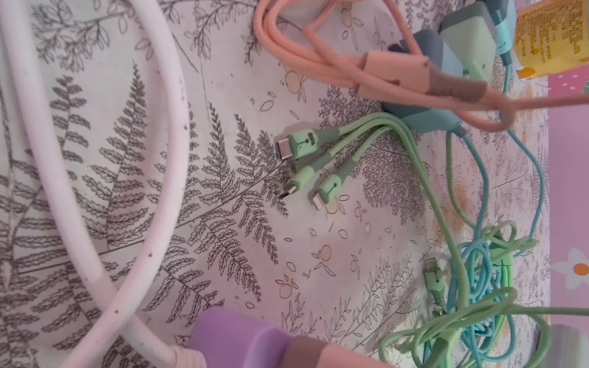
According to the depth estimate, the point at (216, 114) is 12.9 centimetres from the camera.
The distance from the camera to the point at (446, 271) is 28.0 centimetres.
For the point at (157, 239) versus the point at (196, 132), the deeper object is the point at (196, 132).
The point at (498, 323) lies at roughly 32.9 centimetres from the camera.
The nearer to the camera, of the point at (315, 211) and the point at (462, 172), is the point at (315, 211).
